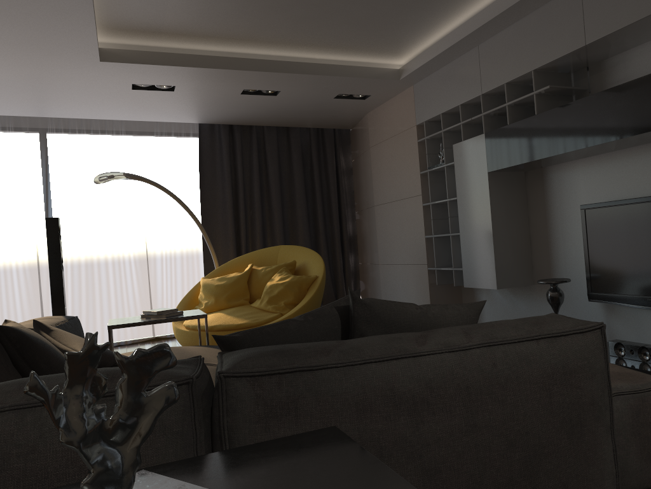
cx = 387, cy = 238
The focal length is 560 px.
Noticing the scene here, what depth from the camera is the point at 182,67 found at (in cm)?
458

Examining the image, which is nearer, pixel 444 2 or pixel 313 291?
pixel 444 2

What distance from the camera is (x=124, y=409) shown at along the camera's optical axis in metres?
0.82

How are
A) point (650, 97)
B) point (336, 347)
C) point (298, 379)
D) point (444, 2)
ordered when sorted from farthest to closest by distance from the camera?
point (444, 2) → point (650, 97) → point (336, 347) → point (298, 379)

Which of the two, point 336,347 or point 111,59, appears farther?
point 111,59

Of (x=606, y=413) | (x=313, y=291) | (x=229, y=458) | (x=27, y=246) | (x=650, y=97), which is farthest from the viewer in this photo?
(x=27, y=246)

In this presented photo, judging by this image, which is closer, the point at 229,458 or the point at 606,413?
the point at 229,458

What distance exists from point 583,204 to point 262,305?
2.78m

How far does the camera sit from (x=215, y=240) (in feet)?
22.0

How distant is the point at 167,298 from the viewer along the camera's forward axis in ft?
22.1

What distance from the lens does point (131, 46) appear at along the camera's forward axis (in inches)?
177

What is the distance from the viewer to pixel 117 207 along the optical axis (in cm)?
649

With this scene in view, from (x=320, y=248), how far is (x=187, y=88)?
9.45ft

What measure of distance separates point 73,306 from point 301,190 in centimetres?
293

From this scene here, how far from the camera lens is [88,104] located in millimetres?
5416

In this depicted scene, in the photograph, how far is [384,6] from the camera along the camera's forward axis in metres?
4.14

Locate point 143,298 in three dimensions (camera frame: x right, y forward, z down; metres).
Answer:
(-2.87, 6.59, 0.71)

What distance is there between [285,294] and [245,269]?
3.18 ft

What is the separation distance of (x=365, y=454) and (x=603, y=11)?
3272 millimetres

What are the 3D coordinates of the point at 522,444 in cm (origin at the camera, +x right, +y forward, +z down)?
(34, 141, 52)

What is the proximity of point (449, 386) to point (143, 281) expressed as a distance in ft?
19.7

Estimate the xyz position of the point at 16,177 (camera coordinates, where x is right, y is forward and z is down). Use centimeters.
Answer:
(-395, 597, -66)

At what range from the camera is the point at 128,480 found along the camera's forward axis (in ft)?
2.67
